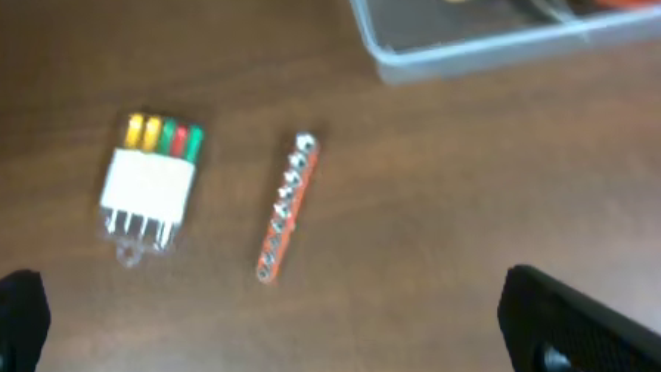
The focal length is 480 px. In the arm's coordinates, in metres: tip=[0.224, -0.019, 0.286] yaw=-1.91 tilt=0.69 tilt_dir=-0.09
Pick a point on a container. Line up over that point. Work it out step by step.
Container: pixel (431, 36)
Spot straight below the gripper: (351, 241)
Error right in the picture: about 0.070 m
Error up in the picture: about 0.167 m
Picture right, in the arm's axes = (cos(yaw), sin(yaw)) = (cos(-1.91), sin(-1.91)) = (-0.333, -0.943)
Picture up, in the arm's axes = (-sin(yaw), cos(yaw)) = (0.943, -0.333)
Move = error right * picture right + error up * picture up = 0.070 * (-0.333, -0.943) + 0.167 * (0.943, -0.333) = (0.134, -0.122) m
Goal = tip + move = (0.224, -0.019) + (0.134, -0.122) = (0.358, -0.141) m
Length of the move = sqrt(0.134^2 + (-0.122)^2) = 0.181 m
Already lined up (within 0.02 m)? 0.181 >= 0.02, so no
